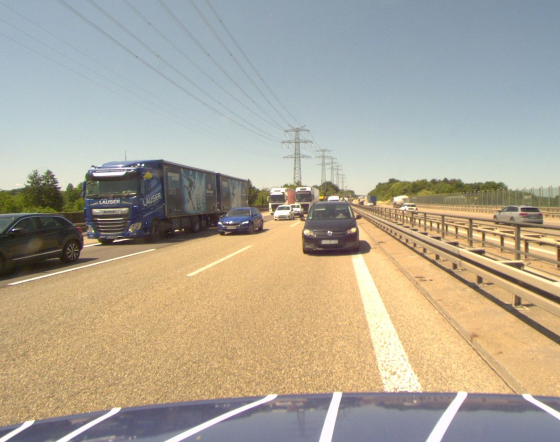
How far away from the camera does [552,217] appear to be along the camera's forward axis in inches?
734

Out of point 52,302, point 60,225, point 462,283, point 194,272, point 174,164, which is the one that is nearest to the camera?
point 462,283

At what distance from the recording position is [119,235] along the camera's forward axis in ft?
55.8

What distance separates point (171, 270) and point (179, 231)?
12.3 m

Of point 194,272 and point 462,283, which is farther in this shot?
point 194,272

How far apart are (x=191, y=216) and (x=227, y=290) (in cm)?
1520

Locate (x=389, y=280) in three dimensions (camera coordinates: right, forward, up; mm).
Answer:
(2331, 7550, -1265)

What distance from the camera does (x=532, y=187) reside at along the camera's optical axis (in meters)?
41.2

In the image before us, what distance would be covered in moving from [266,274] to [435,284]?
13.3 feet

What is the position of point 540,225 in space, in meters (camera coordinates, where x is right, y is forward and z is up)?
(15.07, 19.22, -0.27)

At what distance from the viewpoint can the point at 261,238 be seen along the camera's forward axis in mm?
18441

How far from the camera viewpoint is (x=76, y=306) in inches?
288

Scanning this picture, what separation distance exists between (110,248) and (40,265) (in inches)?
241

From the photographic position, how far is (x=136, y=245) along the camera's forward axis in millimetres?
18038

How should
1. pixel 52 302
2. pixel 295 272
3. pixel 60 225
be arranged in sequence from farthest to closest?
pixel 60 225 → pixel 295 272 → pixel 52 302

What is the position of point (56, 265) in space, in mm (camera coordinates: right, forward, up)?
(-6727, 12737, -1352)

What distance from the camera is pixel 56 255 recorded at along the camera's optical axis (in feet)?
38.1

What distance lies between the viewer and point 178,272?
10250mm

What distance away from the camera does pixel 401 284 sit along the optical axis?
7.20m

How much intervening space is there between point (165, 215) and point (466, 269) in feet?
53.0

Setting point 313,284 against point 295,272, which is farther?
point 295,272

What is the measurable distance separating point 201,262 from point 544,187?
143 ft

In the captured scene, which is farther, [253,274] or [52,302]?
[253,274]
